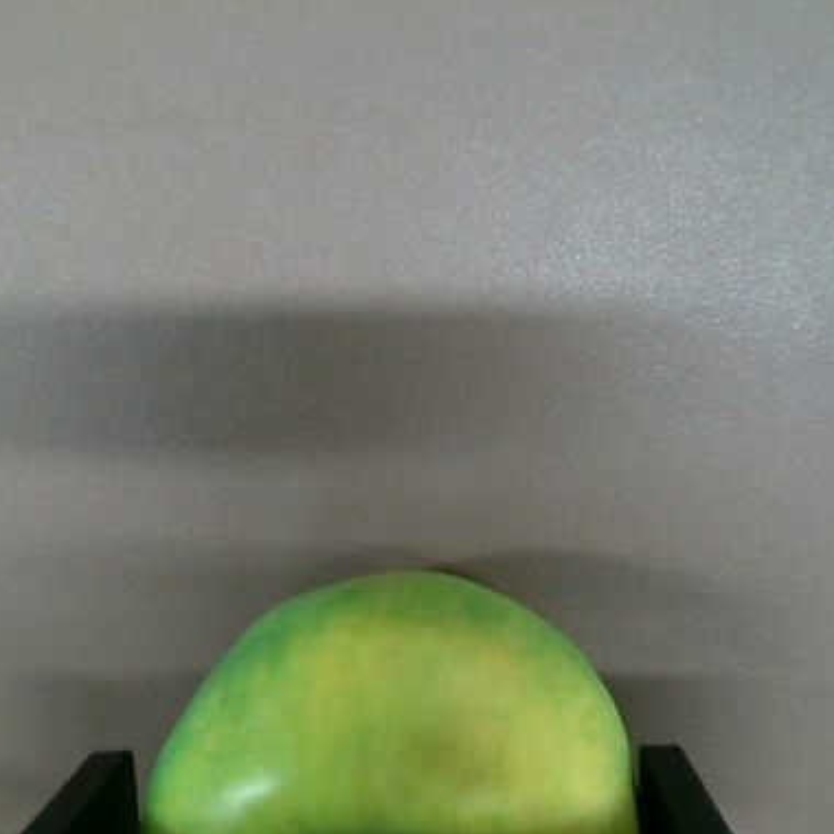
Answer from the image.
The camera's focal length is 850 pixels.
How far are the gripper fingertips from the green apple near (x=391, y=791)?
5.5 cm
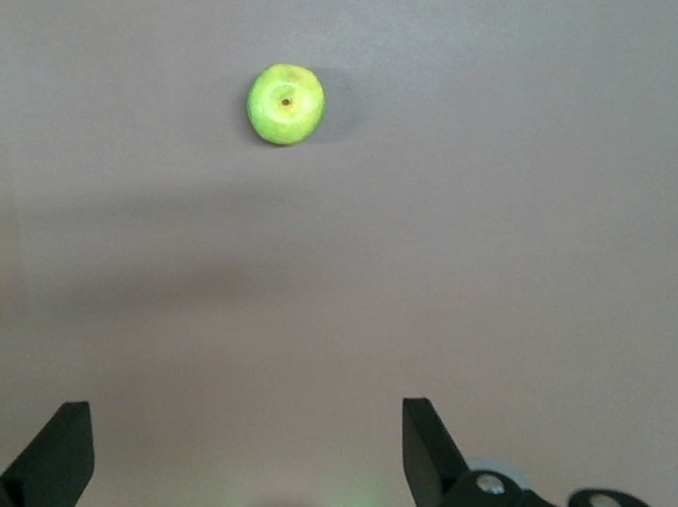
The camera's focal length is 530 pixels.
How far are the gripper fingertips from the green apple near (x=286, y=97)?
39.5 cm
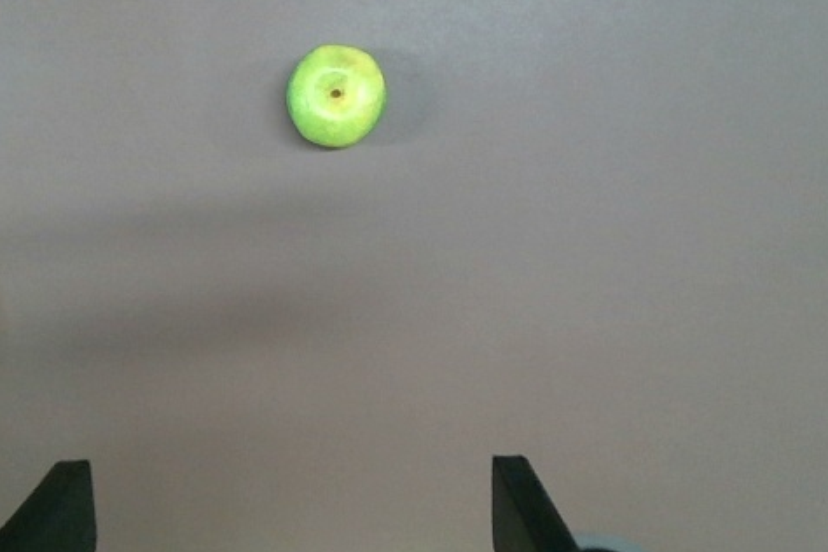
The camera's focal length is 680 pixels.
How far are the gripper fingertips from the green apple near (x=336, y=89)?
39.1 cm
